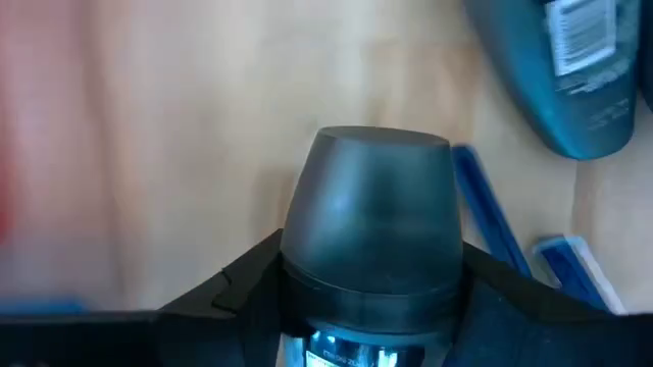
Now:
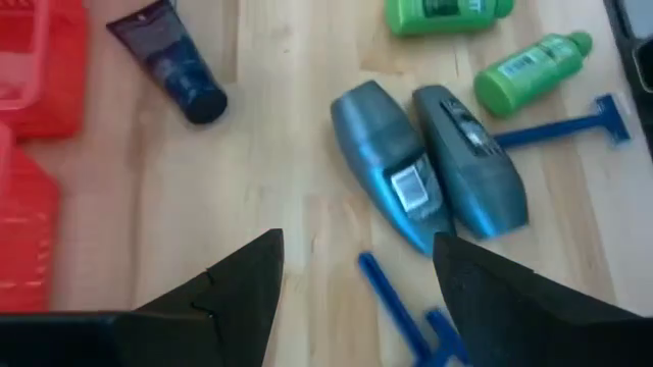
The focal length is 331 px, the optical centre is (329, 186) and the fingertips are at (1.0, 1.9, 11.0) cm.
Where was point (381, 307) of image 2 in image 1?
[474, 225]
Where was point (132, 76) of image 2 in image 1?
out of view
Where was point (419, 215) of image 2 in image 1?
[583, 85]
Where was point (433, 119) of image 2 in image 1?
out of view
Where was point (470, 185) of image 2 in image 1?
out of view
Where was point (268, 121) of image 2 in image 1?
out of view
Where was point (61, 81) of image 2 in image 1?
out of view
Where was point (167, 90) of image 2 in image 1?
out of view
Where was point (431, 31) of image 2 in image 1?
out of view
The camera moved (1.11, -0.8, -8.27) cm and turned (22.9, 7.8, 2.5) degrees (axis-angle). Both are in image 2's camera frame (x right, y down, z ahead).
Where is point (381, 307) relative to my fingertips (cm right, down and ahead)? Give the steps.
In image 1: (474, 225)
Lens distortion: small
With the camera's turn undone = (474, 225) rotated by (-22.9, -7.8, -2.5) degrees = (442, 362)
Shift in x = 442 - 381 = 61 px
Pixels from centre = 442 - 329 = 113 px
Depth = (focal length * move right - pixels from centre * move ahead) / shift = (331 * 1.11 - 113 * (-8.27)) / 61 = (367.41 - (-934.51)) / 61 = 1301.92 / 61 = 21.3 cm
Right of the camera = (x - centre x) * depth / focal length = (381 - 329) * 21.3 / 331 = 3.3 cm
Down from the camera = (y - centre y) * depth / focal length = (307 - 186) * 21.3 / 331 = 7.8 cm
Offset = (right, down, depth) - fingertips = (3.3, 7.8, 21.3) - (1.0, 1.9, 11.0) = (2.3, 5.9, 10.3) cm
Would the fingertips close on that exact spot? no
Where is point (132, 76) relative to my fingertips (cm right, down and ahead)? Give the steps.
In image 1: out of view, so can't triangulate
Depth ~ 22.7 cm
Right of the camera ~ -13.7 cm
Down from the camera ~ -7.6 cm
Offset = (right, down, depth) - fingertips = (-13.7, -7.6, 22.7) - (1.0, 1.9, 11.0) = (-14.7, -9.5, 11.7) cm
Would the fingertips close on that exact spot? no
